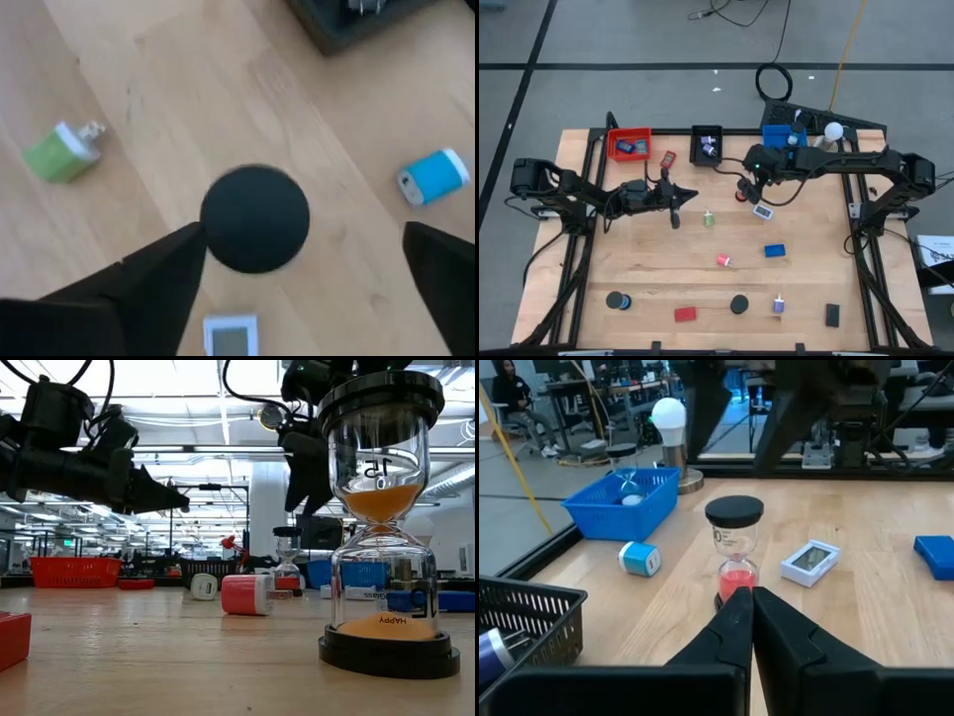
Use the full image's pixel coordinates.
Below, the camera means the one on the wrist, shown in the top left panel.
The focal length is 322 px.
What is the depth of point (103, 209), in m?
0.23
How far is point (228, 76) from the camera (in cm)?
24.8
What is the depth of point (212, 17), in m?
0.26
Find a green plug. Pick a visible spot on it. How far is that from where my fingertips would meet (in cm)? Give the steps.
Where the fingertips would meet: pixel (305, 233), depth ≈ 10.9 cm
Green plug: pixel (62, 154), depth ≈ 20.6 cm
Ahead = object depth − fingertip depth = 20.6 − 10.9 = 9.7 cm
Right of the fingertips ≈ -14.7 cm
Down from the fingertips ≈ -3.5 cm
Straight-line distance = √(ahead² + right² + down²) = √(9.7² + (-14.7)² + (-3.5)²) = 18.0 cm
